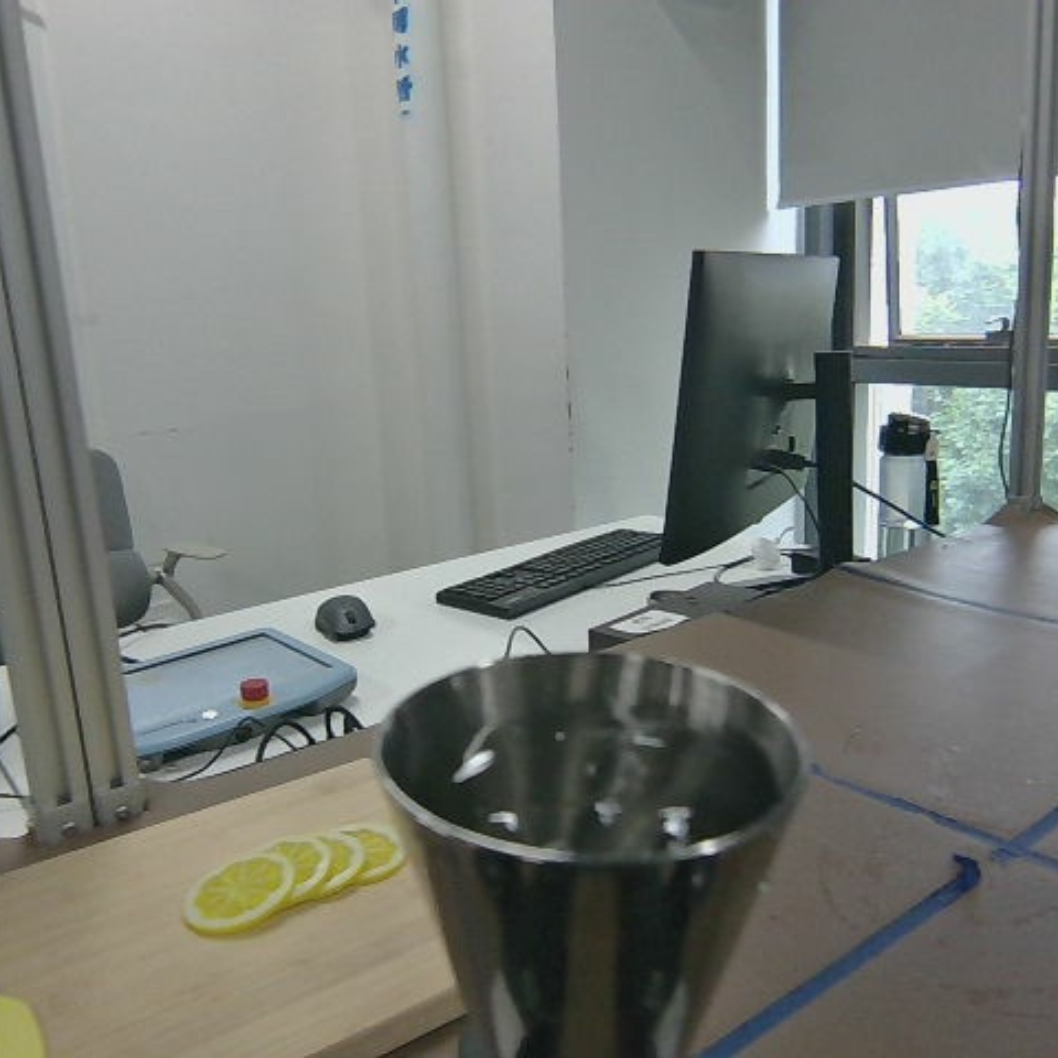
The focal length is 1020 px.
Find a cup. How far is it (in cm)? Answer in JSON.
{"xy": [583, 909], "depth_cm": 17.5}
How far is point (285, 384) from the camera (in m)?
2.781
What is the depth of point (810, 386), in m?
1.253
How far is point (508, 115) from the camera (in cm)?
244.4
